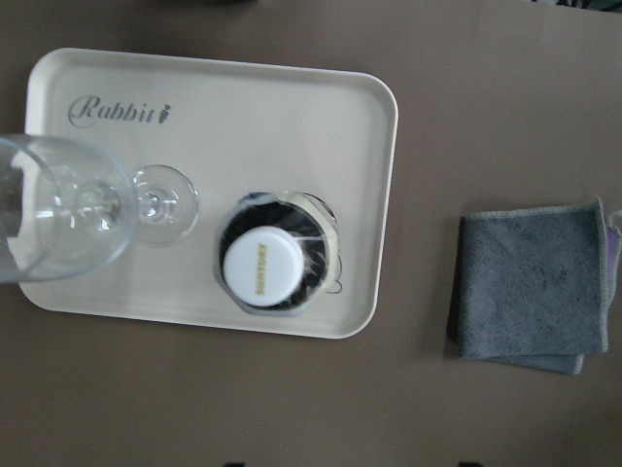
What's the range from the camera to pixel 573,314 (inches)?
14.5in
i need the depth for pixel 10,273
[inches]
8.1in
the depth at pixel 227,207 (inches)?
15.0in
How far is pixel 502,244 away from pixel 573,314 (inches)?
3.2in
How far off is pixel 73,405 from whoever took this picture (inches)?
15.6in
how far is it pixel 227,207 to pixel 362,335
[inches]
6.2in
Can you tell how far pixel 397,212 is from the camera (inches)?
14.9in
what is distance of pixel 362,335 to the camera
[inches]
15.2in
